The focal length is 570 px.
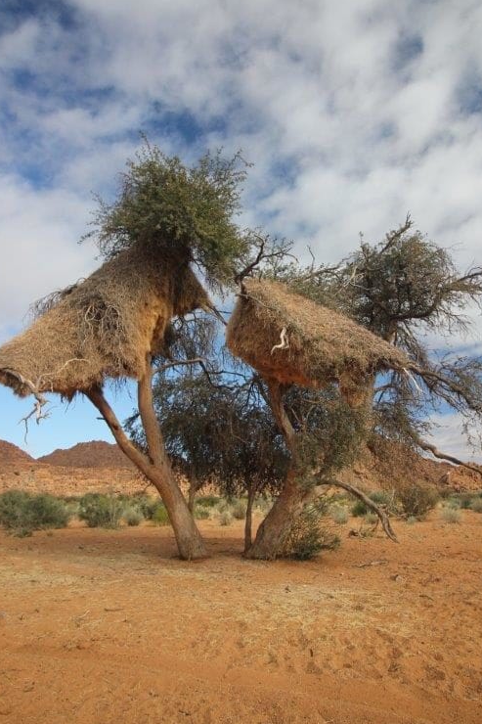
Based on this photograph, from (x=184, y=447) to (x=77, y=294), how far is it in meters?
4.58

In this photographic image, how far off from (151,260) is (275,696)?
9163 mm

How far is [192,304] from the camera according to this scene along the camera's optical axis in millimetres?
13199

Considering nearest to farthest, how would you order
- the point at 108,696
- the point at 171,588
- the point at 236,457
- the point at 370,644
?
the point at 108,696 → the point at 370,644 → the point at 171,588 → the point at 236,457

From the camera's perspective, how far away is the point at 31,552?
13.6 m

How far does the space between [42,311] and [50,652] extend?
813 cm

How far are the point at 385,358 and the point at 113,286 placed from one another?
5626 mm

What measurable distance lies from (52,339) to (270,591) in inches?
234

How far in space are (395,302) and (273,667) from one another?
34.4 feet

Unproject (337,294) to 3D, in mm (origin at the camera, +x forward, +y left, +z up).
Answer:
(13956, -2424, 1709)

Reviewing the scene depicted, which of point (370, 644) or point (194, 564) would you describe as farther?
point (194, 564)

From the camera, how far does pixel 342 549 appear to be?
14.2m

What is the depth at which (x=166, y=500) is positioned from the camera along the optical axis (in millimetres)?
12144

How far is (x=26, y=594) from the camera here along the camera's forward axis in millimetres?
8608

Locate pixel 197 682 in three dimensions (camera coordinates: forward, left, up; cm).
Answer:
(531, 37, -281)

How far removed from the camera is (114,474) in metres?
55.6

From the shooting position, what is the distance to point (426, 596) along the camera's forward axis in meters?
8.56

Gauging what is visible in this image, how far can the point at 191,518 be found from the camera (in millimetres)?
12483

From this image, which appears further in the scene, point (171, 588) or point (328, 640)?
point (171, 588)

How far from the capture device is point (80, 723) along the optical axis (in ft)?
15.1

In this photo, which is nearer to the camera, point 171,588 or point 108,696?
point 108,696

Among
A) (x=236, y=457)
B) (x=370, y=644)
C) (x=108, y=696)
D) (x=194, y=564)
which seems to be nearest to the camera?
(x=108, y=696)

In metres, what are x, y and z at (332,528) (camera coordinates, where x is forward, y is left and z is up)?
(18.76, -2.99, -5.34)
